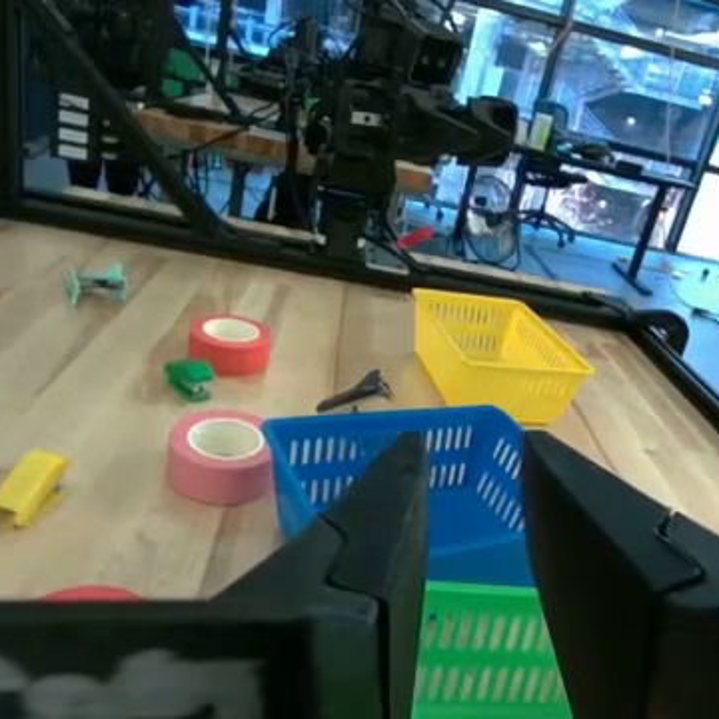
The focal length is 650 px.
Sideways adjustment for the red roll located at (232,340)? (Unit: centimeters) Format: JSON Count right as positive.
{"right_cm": -15.8}
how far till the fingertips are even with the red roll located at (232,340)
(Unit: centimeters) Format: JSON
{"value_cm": 36.8}
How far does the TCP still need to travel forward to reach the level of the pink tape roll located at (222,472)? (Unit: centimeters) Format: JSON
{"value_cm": 21.0}
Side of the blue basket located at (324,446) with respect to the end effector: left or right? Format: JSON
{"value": "left"}
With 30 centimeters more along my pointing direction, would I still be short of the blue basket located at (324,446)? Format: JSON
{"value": false}
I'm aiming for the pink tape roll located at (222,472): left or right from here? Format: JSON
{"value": "left"}
